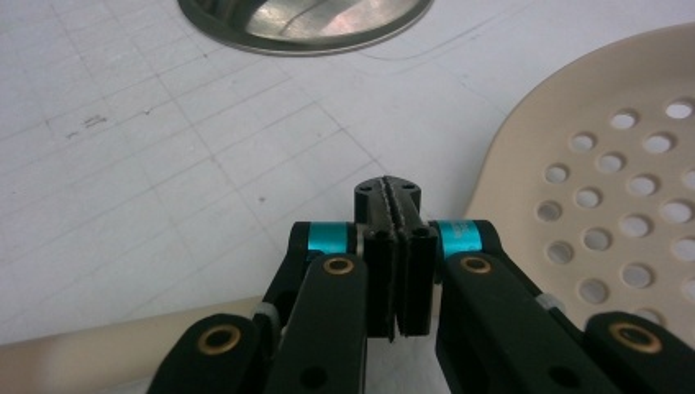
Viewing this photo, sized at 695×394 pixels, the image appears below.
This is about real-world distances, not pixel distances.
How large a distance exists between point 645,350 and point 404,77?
13.4 cm

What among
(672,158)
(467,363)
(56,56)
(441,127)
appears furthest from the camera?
(56,56)

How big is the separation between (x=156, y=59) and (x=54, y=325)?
0.396ft

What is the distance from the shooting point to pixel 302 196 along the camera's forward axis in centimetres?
12.6

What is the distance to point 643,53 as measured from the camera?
0.357 feet

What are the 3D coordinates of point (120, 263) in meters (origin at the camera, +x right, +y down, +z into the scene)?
(-0.072, 0.021, 0.112)

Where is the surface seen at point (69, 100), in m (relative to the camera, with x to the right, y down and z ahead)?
(-0.119, -0.041, 0.152)

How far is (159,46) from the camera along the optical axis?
17.2cm

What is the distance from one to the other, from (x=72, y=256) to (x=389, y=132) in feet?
0.385

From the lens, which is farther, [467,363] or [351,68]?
[351,68]

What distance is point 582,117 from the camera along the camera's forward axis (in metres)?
0.116

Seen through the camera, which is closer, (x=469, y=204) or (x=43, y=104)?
(x=469, y=204)

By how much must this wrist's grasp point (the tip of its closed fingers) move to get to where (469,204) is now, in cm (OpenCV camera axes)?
(3.0, -0.4, 0.1)

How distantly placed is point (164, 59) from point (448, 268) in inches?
6.47

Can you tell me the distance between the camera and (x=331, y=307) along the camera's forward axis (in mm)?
57

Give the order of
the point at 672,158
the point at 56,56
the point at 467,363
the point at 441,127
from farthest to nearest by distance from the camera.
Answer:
the point at 56,56 > the point at 441,127 > the point at 672,158 > the point at 467,363

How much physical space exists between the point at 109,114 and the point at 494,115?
16.0cm

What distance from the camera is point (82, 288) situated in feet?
0.354

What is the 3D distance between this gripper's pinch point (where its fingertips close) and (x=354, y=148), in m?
0.036

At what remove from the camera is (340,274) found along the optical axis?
0.065m

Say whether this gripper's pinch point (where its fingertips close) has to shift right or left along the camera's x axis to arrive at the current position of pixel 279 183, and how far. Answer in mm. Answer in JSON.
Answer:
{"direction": "left", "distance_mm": 33}

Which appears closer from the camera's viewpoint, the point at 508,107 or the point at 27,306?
the point at 27,306

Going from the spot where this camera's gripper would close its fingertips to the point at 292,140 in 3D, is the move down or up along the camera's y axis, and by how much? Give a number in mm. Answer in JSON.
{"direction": "up", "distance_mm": 28}

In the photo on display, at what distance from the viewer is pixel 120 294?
0.107 meters

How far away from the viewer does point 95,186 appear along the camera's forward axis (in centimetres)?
12.8

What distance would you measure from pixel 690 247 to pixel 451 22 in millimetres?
139

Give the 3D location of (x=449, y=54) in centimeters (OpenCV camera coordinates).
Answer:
(4.9, -6.7, 16.8)
